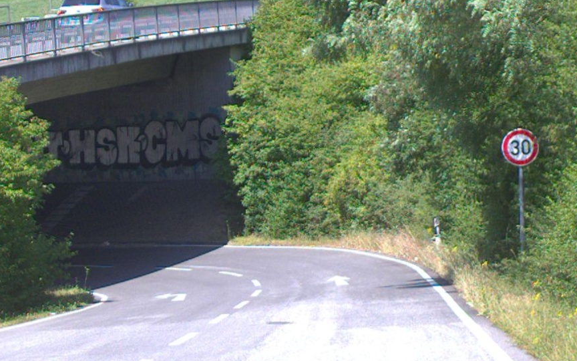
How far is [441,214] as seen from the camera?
58.4 meters

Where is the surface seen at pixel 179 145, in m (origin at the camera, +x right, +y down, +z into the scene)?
(-3.79, -1.21, 79.83)

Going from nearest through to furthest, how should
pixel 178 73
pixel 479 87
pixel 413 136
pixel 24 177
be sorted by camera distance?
pixel 479 87
pixel 24 177
pixel 413 136
pixel 178 73

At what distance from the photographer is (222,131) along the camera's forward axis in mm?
78731

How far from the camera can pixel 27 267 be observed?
43577mm

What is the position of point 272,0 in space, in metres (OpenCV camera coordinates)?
(-0.56, -6.24, 79.88)

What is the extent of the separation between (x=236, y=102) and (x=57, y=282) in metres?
30.3

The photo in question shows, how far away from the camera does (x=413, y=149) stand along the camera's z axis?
212 feet

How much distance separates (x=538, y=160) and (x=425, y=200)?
76.9 feet

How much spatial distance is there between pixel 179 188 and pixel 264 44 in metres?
5.88

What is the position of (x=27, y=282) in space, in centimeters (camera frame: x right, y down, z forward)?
(-534, 207, 4677)

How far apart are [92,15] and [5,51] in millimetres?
18941

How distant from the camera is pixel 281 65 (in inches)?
2875

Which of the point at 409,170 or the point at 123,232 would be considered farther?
the point at 123,232

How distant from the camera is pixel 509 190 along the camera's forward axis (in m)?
41.2

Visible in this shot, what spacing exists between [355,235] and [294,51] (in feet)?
30.8

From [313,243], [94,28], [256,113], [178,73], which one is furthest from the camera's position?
[178,73]

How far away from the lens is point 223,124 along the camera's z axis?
7870 centimetres

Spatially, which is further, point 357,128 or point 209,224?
point 209,224

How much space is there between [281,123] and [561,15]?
140 ft

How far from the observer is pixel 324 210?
68212 mm

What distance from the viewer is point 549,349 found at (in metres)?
21.5

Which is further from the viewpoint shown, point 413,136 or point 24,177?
point 413,136
